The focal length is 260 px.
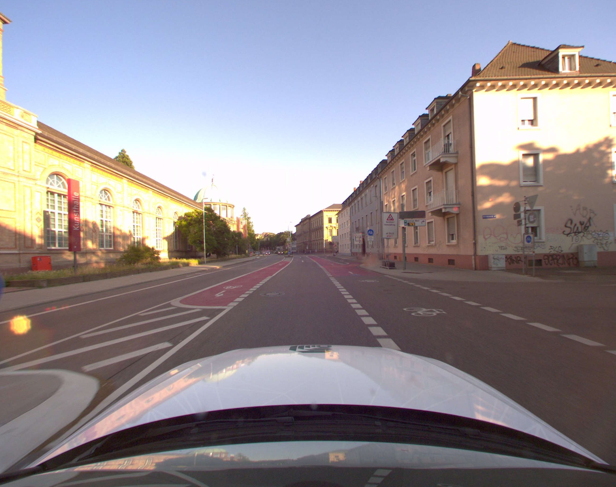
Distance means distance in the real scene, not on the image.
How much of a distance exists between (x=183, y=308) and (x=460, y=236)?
17.4 m

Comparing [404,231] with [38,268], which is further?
[404,231]

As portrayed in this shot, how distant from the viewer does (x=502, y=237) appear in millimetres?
15635

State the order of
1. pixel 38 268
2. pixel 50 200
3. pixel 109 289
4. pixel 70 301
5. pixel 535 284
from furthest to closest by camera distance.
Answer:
pixel 50 200
pixel 38 268
pixel 109 289
pixel 535 284
pixel 70 301

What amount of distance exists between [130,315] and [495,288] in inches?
466

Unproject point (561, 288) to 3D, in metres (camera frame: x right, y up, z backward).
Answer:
(9.13, -1.62, -9.33)

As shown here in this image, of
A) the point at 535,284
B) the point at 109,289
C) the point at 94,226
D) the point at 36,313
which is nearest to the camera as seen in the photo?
the point at 36,313

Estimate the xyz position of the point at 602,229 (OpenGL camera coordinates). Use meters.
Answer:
(17.81, 0.84, -15.71)

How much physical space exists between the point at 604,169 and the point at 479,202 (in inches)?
310

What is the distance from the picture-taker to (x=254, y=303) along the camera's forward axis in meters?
7.41

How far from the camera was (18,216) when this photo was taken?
1583cm

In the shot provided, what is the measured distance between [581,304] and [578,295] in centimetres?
164

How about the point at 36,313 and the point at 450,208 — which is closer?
the point at 36,313

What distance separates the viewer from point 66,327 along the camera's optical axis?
5.76m

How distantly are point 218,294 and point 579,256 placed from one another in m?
20.6

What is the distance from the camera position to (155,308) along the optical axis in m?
7.32

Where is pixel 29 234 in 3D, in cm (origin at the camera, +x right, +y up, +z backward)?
(-1770, 58, -1641)

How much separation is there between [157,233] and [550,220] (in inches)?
1550

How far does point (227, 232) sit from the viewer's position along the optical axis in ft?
129

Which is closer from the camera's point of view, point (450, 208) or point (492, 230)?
point (492, 230)

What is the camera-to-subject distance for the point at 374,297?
314 inches

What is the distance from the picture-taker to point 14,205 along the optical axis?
1564cm

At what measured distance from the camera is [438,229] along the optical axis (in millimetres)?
20341
